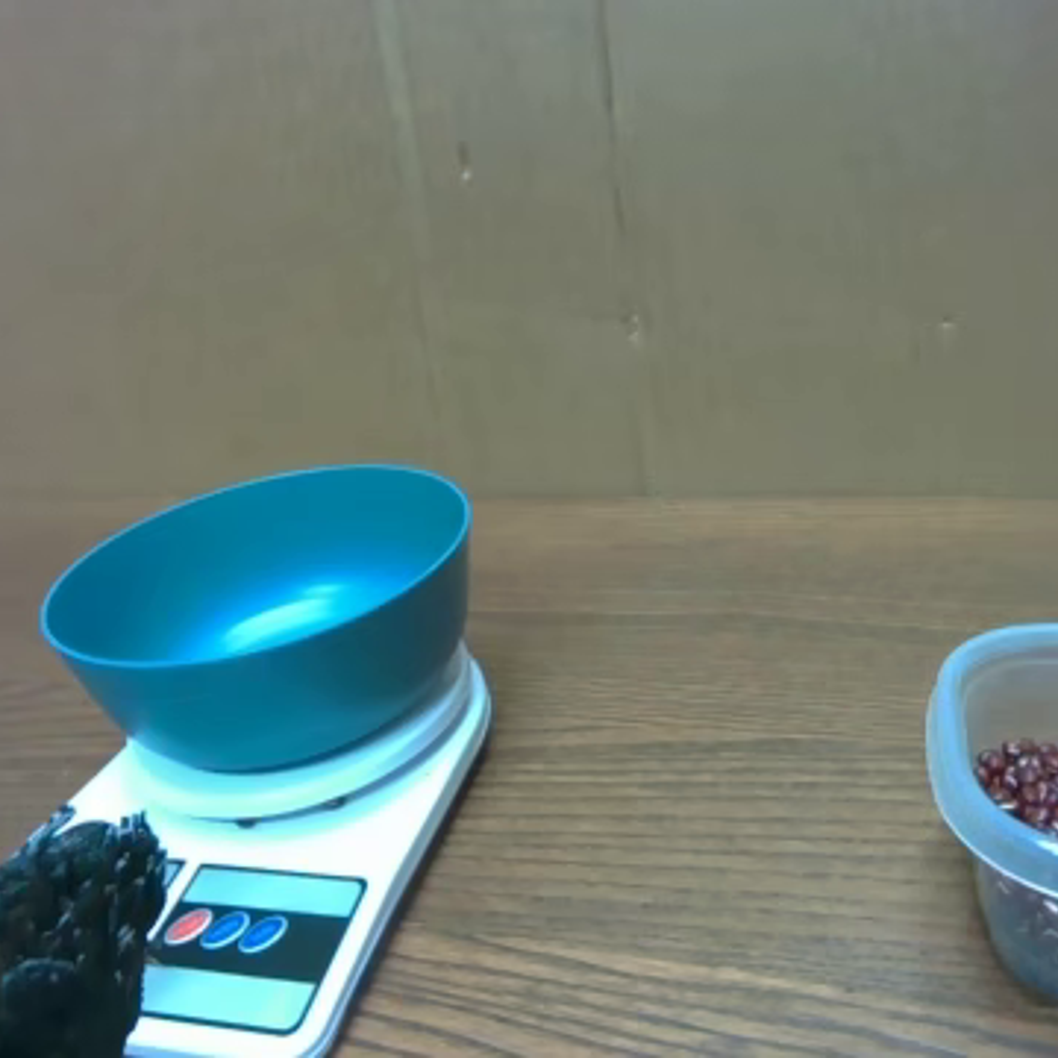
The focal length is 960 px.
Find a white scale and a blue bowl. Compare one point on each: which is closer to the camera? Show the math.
White scale: at (295, 847), depth ≈ 33.9 cm
Blue bowl: at (257, 618), depth ≈ 44.9 cm
Comparison: 33.9 < 44.9
Closer: white scale
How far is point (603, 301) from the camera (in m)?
0.61
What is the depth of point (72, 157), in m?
0.66
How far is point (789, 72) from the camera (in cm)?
52.6
